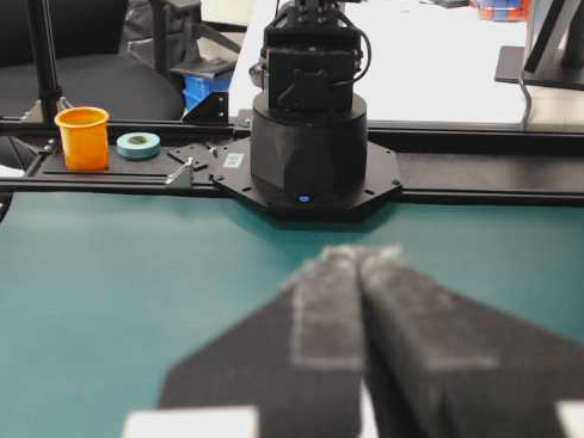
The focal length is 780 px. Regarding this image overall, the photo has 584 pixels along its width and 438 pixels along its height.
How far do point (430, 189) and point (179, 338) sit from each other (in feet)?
1.126

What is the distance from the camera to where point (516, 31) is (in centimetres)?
141.1

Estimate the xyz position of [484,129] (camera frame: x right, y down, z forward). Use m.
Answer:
(0.235, -0.109, 0.952)

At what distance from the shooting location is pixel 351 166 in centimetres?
75.9

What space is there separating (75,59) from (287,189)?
1.466 metres

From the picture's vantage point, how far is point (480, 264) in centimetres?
71.4

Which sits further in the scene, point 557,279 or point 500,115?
point 500,115

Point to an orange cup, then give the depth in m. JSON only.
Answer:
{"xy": [84, 137], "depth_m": 0.808}

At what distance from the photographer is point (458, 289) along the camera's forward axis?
67.7cm

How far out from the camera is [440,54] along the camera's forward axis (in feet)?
4.171

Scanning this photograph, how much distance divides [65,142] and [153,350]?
0.321 metres

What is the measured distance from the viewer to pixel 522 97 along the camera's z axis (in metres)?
1.109

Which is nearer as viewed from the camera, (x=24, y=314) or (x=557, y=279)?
(x=24, y=314)

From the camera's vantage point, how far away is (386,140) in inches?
36.74

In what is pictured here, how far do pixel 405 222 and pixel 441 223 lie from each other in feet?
0.118

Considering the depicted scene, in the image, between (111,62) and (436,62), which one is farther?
(111,62)

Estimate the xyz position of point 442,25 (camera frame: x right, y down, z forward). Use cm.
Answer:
(27.4, -35.2, 142.4)

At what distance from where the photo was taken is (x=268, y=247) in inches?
28.53
